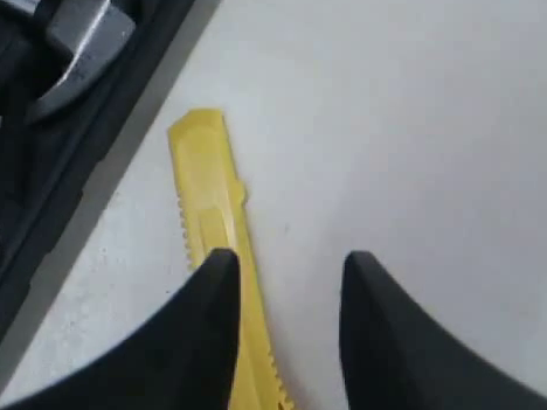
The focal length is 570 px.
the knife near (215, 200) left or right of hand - left
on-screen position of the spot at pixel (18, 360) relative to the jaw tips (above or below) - below
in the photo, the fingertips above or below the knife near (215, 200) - below
